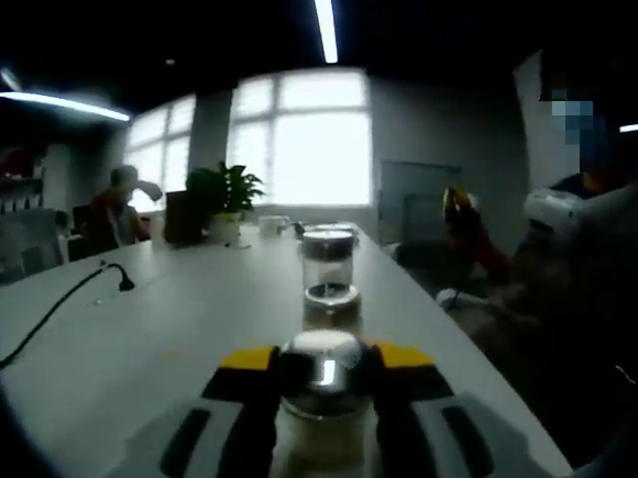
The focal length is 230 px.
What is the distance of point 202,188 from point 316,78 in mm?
2350

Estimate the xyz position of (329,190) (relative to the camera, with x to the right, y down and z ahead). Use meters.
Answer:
(0.116, -0.548, 2.569)

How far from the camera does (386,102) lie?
2327mm

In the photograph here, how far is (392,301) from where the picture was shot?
0.352 metres

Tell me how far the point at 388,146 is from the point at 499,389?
2653mm

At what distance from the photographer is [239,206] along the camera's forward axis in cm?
101.5

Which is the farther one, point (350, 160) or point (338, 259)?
point (350, 160)

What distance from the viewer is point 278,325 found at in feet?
0.927

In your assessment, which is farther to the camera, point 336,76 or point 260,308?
point 336,76

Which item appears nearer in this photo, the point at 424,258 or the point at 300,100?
the point at 424,258

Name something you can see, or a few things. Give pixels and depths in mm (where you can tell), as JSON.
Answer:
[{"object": "potted plant", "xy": [226, 193], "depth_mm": 970}, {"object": "glass jar", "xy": [328, 273]}, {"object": "seasoning bottle", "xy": [321, 408]}]

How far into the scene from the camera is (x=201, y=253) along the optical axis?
747 mm

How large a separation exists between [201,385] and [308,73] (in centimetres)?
316.9

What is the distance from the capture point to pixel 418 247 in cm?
121.5

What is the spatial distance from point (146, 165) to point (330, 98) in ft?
10.053

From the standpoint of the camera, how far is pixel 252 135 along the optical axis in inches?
102.42

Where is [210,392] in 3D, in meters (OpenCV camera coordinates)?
(-0.042, 0.058, 0.066)

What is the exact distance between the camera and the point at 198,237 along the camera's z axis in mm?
1038
